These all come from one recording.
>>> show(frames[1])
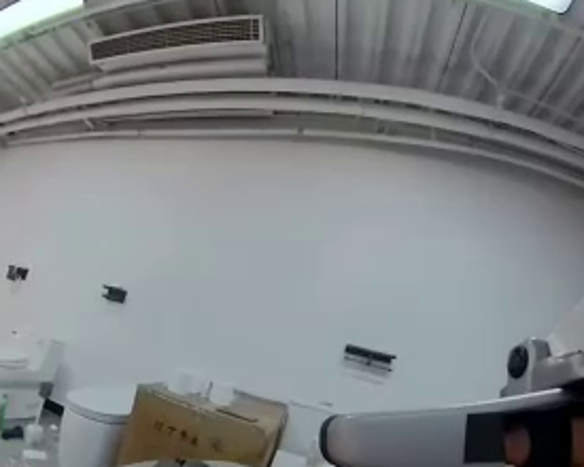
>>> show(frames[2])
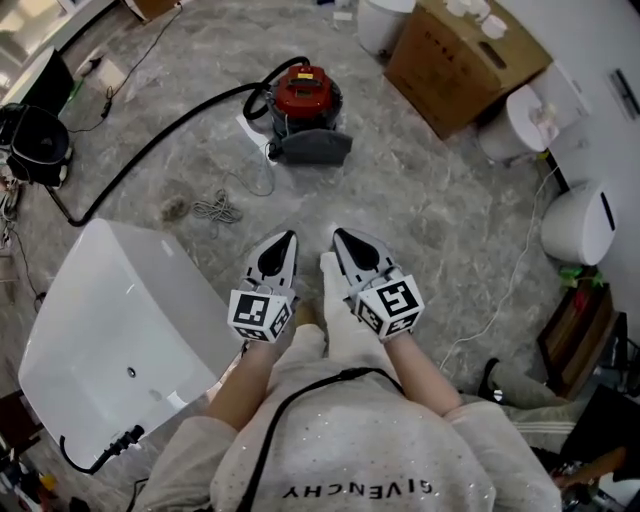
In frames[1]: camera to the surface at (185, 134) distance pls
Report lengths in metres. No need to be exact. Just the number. 2.6
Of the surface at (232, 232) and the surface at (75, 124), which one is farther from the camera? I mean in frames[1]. surface at (75, 124)
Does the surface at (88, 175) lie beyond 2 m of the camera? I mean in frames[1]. yep
